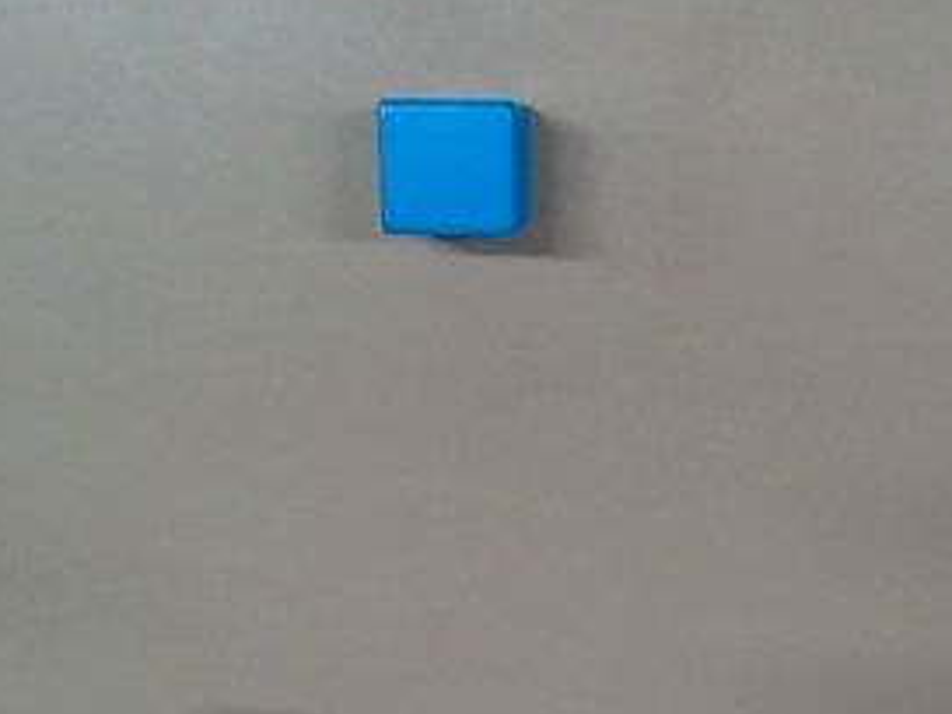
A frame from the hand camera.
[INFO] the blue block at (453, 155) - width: 0.06 m
